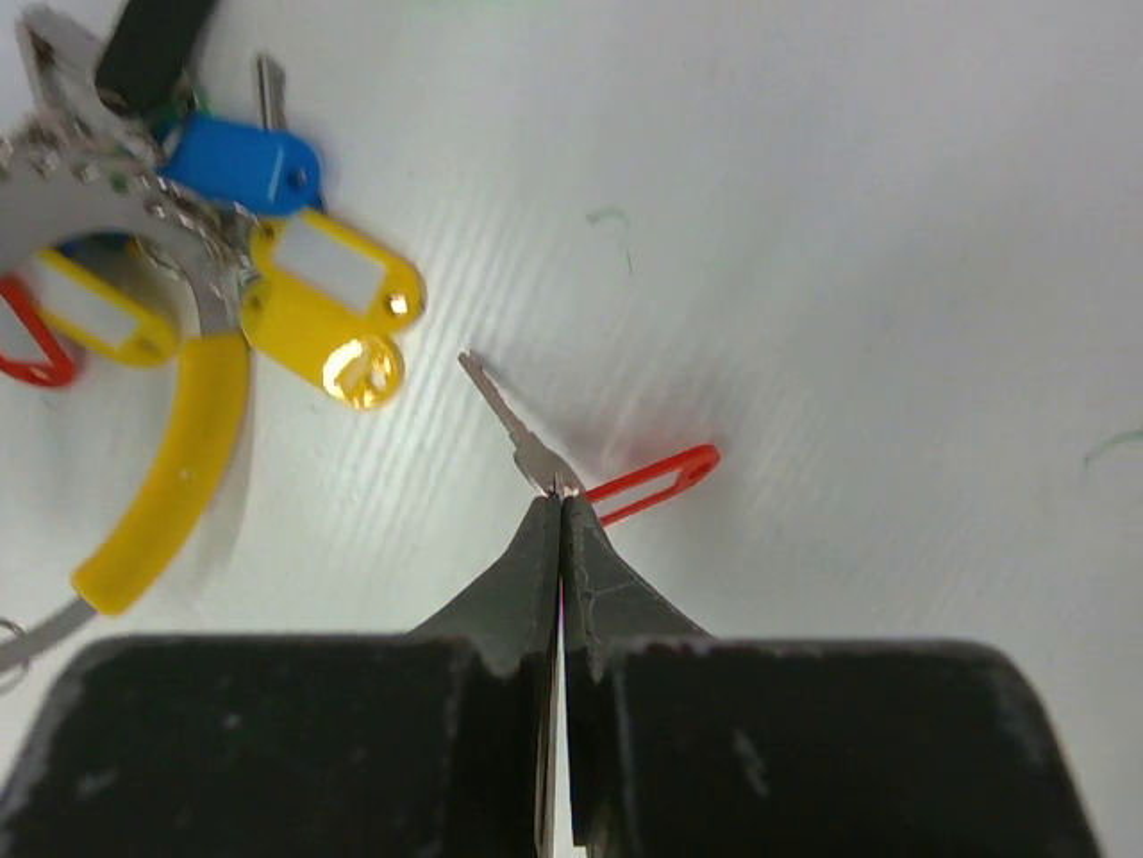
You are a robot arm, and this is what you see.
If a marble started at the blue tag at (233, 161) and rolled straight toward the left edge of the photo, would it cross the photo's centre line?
no
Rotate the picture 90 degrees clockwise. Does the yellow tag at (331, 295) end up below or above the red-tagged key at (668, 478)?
above
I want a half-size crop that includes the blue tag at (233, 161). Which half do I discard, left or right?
right
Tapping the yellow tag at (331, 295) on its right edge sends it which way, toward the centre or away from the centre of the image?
away from the centre
